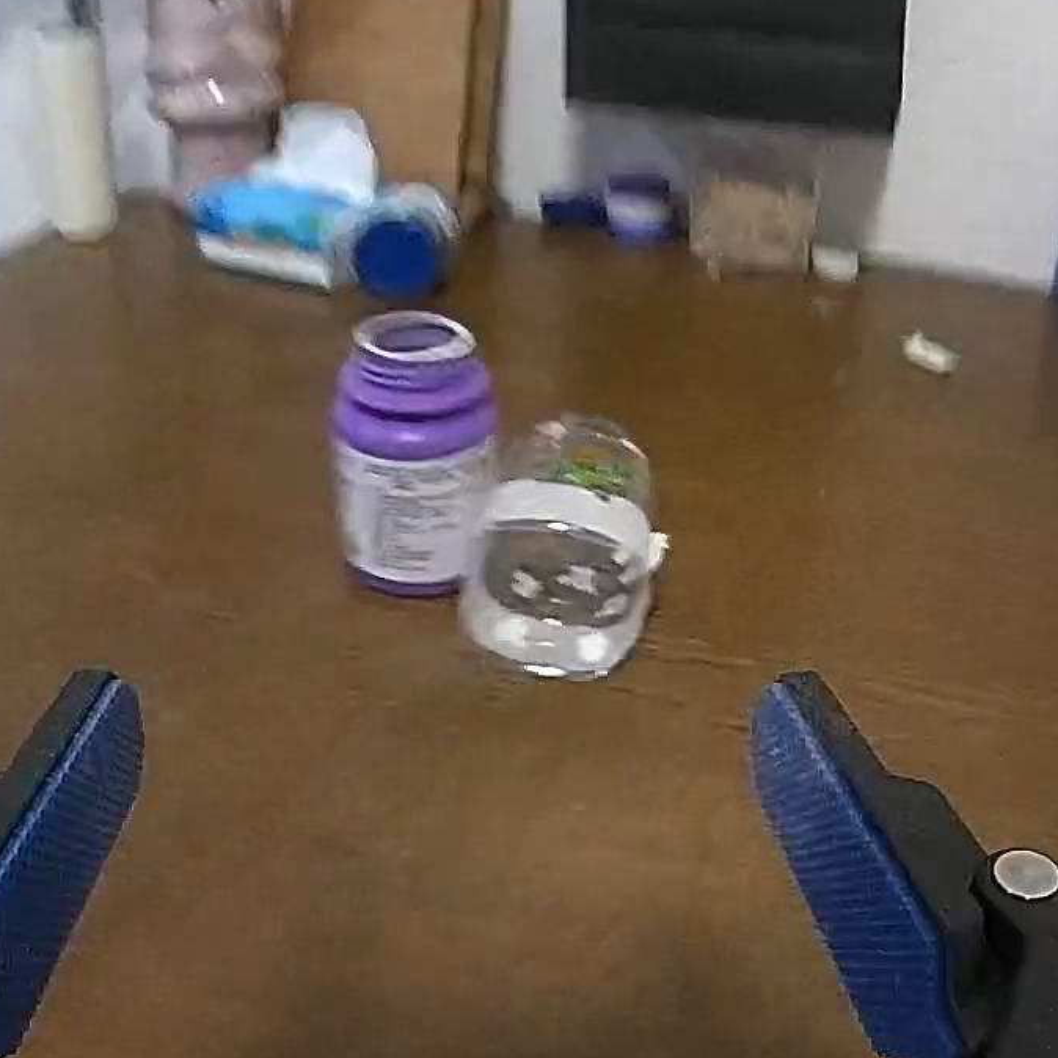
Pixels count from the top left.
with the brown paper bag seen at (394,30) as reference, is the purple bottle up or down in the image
down
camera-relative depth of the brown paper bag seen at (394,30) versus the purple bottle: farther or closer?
farther
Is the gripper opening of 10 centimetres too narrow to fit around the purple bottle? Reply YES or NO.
NO
